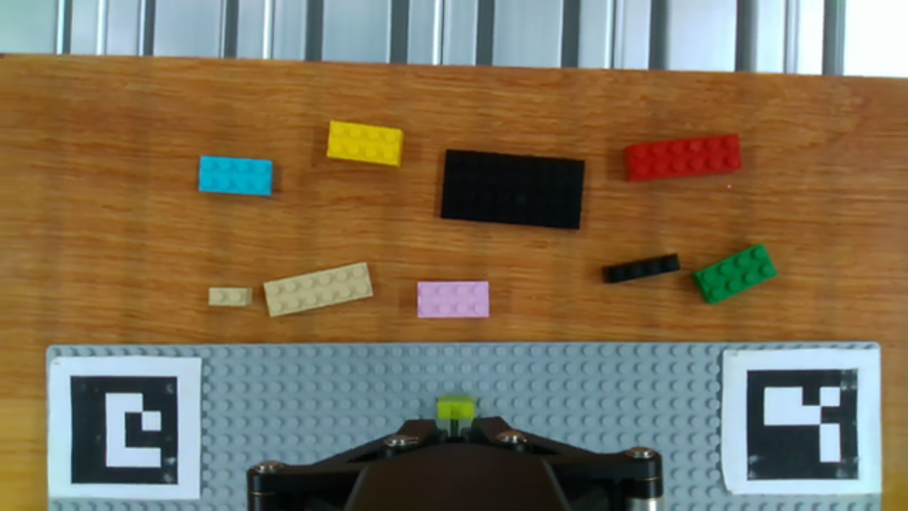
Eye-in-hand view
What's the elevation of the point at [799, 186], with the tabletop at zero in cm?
0.0 centimeters.
